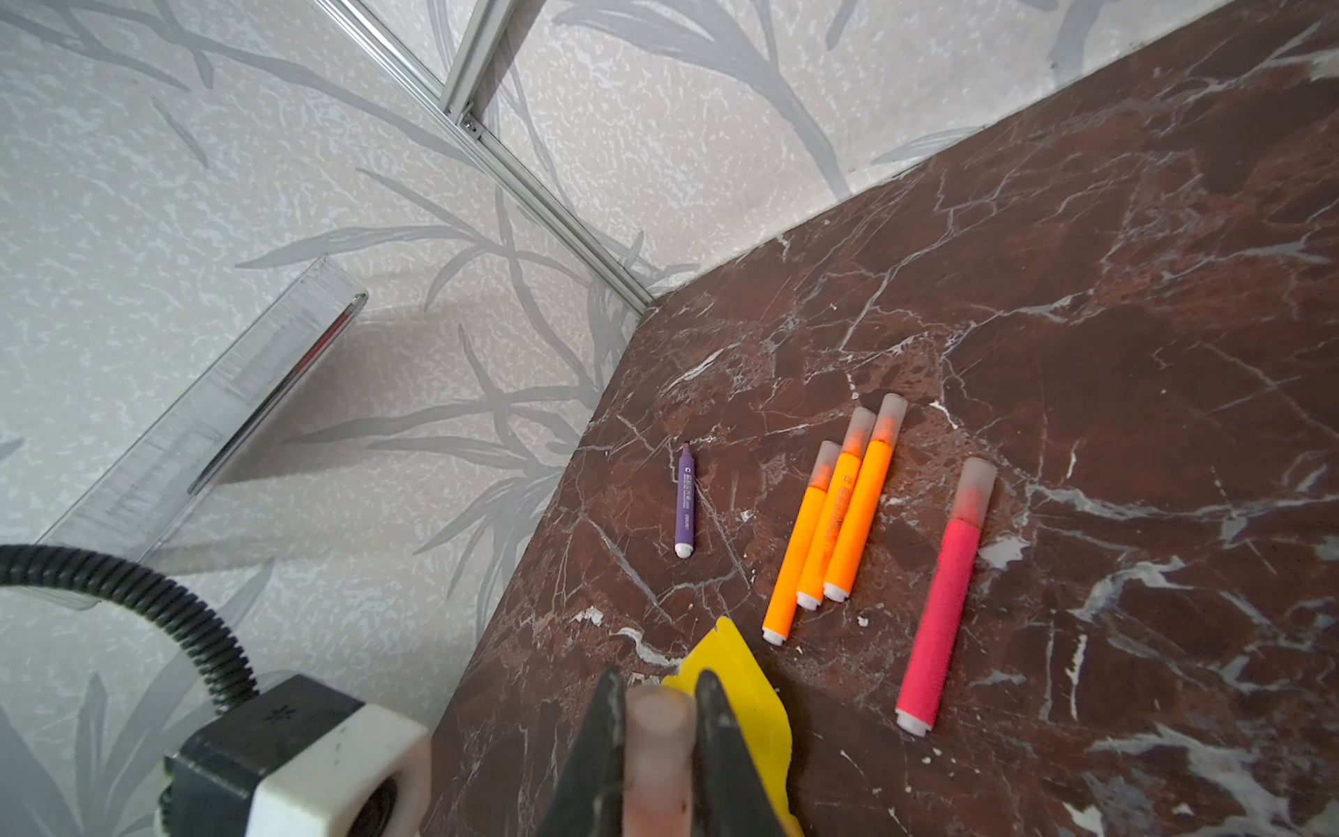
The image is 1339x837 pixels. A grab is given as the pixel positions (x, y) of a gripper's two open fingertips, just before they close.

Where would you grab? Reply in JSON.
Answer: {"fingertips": [[918, 581], [993, 601]]}

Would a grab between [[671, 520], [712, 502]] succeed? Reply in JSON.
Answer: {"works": true}

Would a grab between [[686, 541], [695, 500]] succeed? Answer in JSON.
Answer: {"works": false, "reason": "too_narrow"}

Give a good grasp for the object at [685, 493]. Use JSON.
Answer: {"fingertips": [[669, 514], [714, 474]]}

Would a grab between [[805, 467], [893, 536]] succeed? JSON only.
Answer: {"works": true}

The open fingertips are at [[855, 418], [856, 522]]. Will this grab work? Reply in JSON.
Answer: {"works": false, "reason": "finger_hits_object"}

